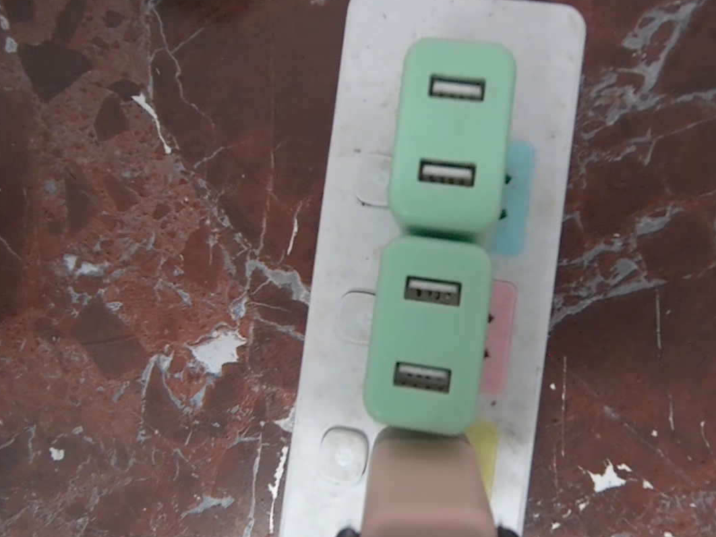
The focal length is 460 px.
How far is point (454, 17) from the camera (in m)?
0.148
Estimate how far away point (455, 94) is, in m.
0.103
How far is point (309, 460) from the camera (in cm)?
14.9
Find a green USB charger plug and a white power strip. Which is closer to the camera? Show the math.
Green USB charger plug: at (458, 77), depth ≈ 10.2 cm
White power strip: at (390, 15), depth ≈ 14.9 cm
Compare the depths: 10.2 < 14.9
Closer: green USB charger plug
